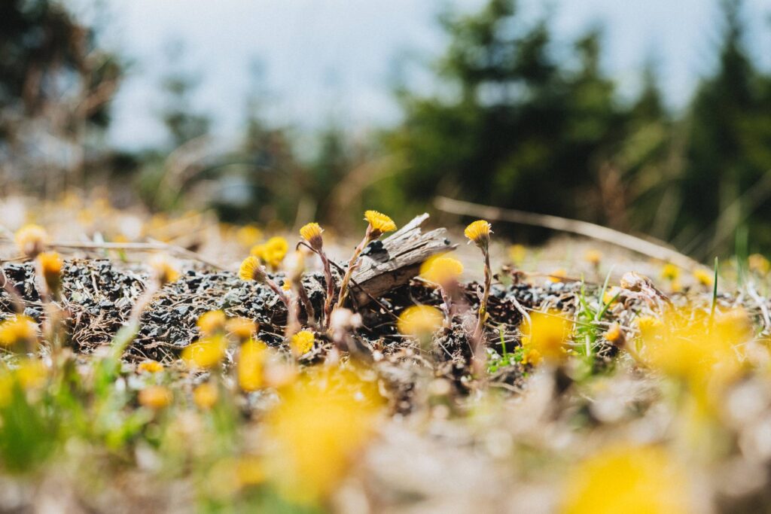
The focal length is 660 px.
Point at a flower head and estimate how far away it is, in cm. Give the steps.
Position in the image: (547, 334)
Endpoints: (534, 312), (562, 359)
Apparent size = sqrt((562 - 534)^2 + (359 - 312)^2) = 55 px
Actual size ≈ 2.6 cm
Distance from the camera = focal length * actual size / apparent size = 660 * 2.6 / 55 = 31.2 cm
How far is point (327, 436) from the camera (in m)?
0.20
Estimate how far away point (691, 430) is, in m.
0.21
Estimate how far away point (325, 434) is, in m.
0.20
